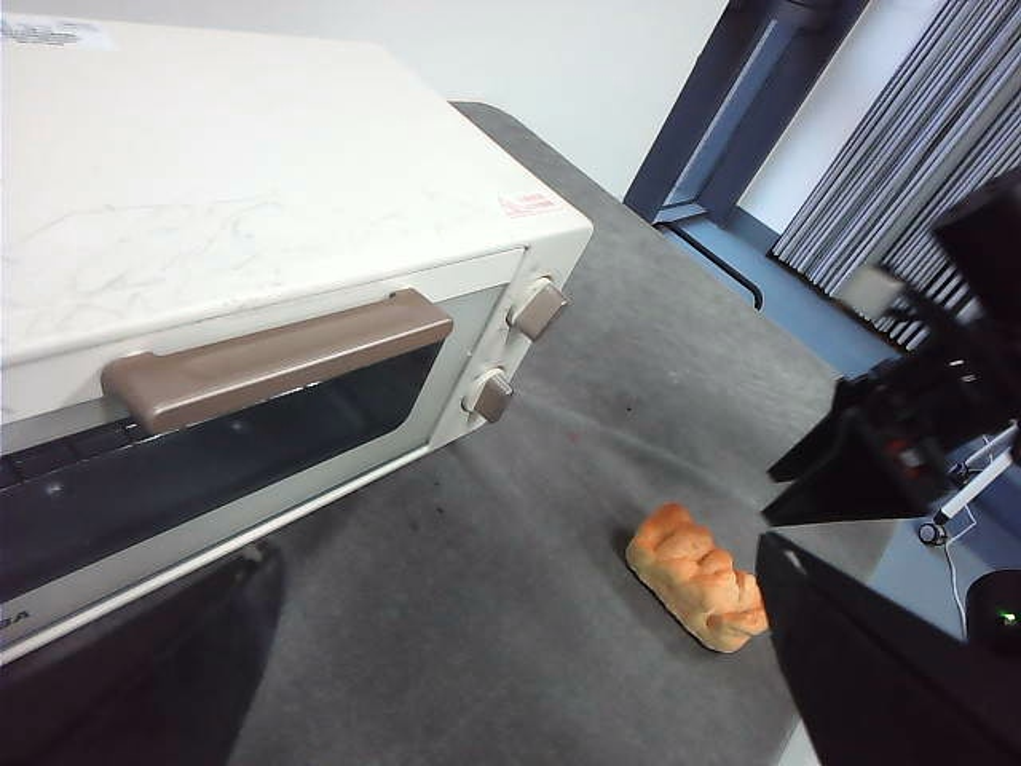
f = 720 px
Would you mind estimating how wide the golden-orange bread is in metres? A rough figure will do. Answer: about 0.06 m
Find the distance between the oven @ (240, 208) and the golden-orange bread @ (699, 576). Give it in metres. A rough figure will do. Answer: about 0.35 m
the oven or the golden-orange bread nearer to camera Answer: the oven
